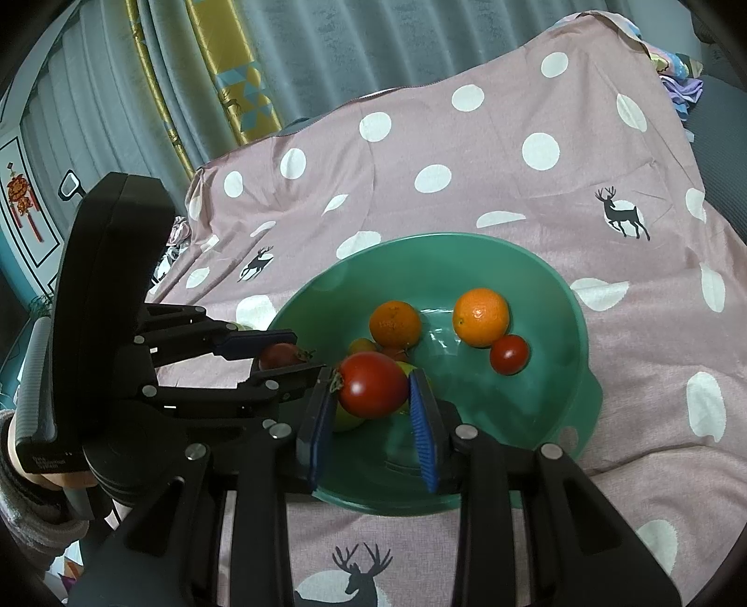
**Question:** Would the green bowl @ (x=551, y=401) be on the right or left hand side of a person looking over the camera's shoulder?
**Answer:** right

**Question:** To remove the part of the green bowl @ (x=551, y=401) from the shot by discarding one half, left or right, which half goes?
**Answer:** right

